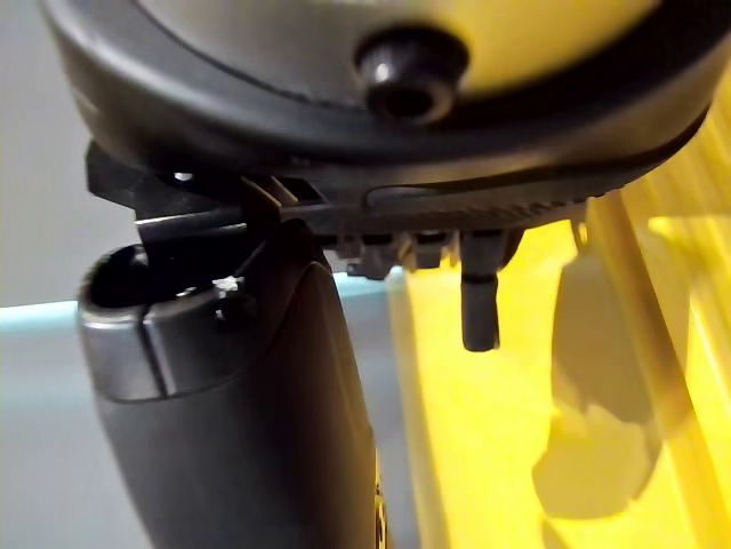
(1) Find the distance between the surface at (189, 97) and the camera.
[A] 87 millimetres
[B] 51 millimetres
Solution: [B] 51 millimetres
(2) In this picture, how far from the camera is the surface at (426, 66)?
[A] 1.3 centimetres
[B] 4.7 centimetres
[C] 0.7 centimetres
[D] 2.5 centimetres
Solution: [B] 4.7 centimetres
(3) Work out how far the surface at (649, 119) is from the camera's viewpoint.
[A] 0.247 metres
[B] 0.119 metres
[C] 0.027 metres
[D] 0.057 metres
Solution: [D] 0.057 metres
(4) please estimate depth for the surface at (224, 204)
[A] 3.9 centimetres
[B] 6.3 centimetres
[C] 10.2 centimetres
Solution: [B] 6.3 centimetres
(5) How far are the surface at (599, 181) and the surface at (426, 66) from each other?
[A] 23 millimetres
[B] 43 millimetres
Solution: [B] 43 millimetres
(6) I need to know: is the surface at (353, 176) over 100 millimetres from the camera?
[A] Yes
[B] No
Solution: [B] No
